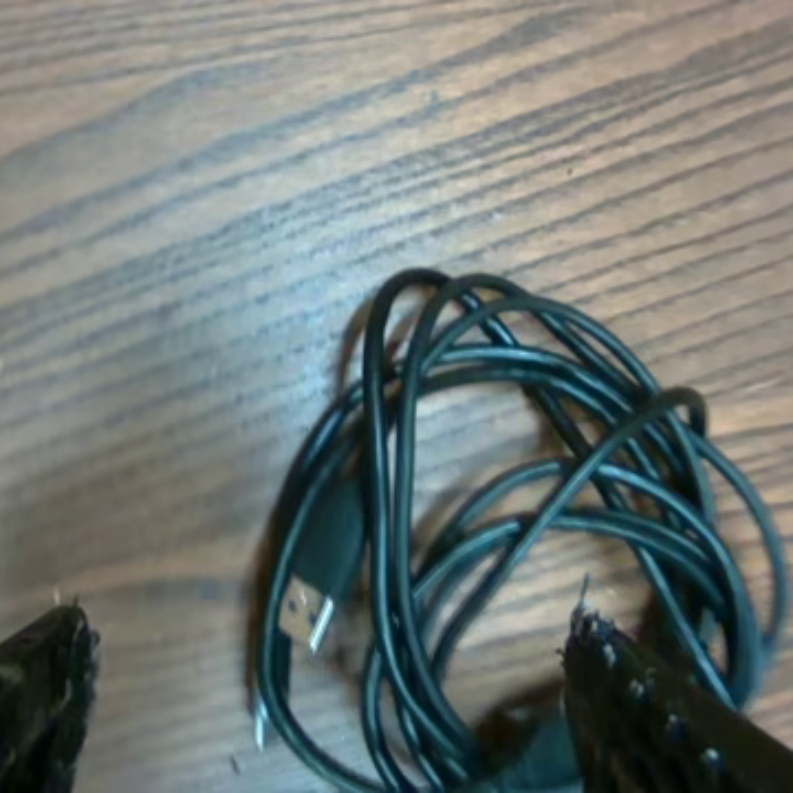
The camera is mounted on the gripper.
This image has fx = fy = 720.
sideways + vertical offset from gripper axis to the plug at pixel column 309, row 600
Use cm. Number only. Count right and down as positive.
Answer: [-0.7, 4.8]
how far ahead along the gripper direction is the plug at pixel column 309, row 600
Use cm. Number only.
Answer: 6.4
